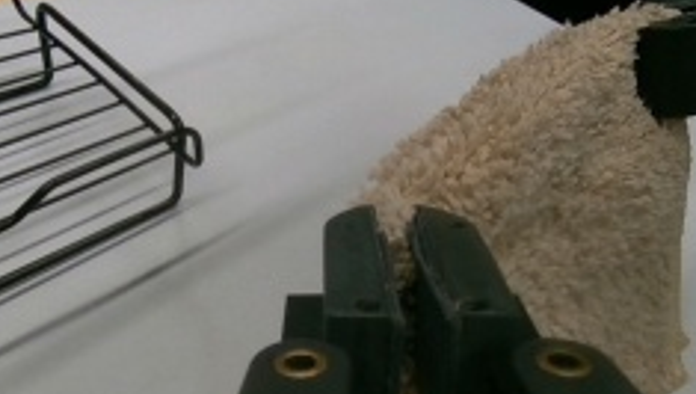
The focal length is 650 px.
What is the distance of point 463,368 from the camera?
0.077m

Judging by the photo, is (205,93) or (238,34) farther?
(238,34)

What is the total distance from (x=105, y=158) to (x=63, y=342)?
2.60 inches

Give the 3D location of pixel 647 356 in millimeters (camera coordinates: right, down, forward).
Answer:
(80, 43, 171)

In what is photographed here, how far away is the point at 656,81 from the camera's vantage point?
0.158 metres

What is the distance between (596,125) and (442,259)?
0.252 feet

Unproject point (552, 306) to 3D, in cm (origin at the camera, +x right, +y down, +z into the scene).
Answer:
(4.8, 2.6, 15.1)

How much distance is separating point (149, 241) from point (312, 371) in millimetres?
205

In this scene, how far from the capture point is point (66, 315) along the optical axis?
0.227 metres

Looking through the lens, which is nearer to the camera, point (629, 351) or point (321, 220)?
point (629, 351)

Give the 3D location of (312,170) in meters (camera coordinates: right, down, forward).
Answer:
(-0.017, -0.013, 0.313)

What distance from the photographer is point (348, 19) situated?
0.436m

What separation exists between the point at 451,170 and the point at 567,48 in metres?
0.050

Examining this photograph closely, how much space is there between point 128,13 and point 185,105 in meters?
0.098

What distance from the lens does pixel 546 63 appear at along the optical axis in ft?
0.492

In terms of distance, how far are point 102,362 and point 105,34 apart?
22.0 centimetres

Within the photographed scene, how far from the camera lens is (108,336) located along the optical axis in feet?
0.734

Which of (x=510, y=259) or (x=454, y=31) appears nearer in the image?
(x=510, y=259)

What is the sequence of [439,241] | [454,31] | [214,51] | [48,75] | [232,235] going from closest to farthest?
1. [439,241]
2. [232,235]
3. [48,75]
4. [214,51]
5. [454,31]

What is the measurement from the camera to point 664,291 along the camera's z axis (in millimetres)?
171

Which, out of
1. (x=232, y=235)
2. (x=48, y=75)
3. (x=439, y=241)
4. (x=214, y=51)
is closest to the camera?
(x=439, y=241)

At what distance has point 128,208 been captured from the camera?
27.1 centimetres

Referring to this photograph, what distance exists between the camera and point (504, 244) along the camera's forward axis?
0.455 ft
